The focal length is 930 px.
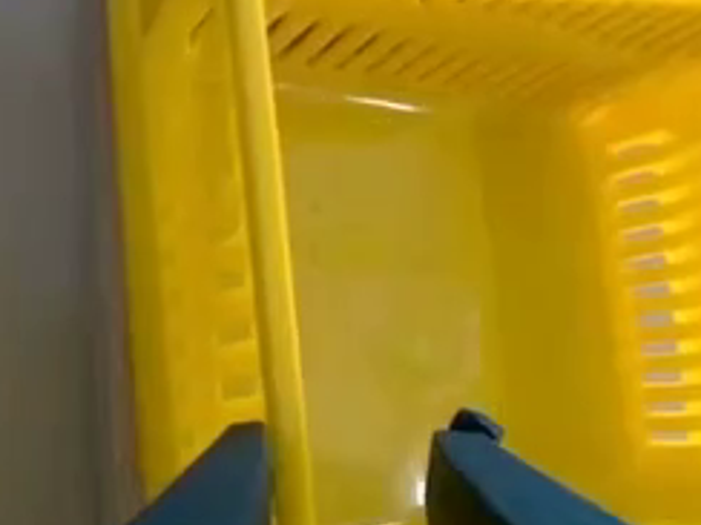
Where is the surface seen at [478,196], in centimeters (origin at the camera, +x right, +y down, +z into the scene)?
(3.7, -1.9, 28.2)

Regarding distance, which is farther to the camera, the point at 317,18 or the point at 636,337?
the point at 636,337

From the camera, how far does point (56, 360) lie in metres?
0.230

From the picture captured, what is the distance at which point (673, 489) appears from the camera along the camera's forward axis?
0.848ft

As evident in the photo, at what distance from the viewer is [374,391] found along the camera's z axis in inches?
9.91

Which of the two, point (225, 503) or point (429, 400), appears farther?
point (429, 400)

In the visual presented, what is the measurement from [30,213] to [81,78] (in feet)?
0.131

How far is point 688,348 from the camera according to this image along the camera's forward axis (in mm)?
264

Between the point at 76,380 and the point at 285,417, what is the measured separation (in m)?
0.125

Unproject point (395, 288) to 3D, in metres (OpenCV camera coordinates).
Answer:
(0.012, 0.007, 0.261)

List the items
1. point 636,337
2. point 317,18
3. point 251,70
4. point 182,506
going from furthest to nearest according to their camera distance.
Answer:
point 636,337
point 317,18
point 251,70
point 182,506

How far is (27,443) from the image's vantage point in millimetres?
223

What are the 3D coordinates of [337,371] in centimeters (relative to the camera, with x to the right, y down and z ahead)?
(-0.4, 2.9, 24.4)

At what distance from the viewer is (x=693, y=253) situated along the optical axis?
0.871 feet

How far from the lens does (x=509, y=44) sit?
0.241 m

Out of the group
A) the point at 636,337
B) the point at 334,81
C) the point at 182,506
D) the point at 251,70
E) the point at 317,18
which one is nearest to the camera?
the point at 182,506

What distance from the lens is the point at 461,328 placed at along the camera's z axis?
27.3 centimetres

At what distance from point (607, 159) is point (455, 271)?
56mm

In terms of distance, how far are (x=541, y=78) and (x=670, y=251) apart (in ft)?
0.197

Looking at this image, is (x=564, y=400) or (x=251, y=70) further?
(x=564, y=400)

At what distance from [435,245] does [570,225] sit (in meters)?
0.044

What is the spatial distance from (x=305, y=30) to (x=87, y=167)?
7.2 cm

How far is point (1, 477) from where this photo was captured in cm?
21.8
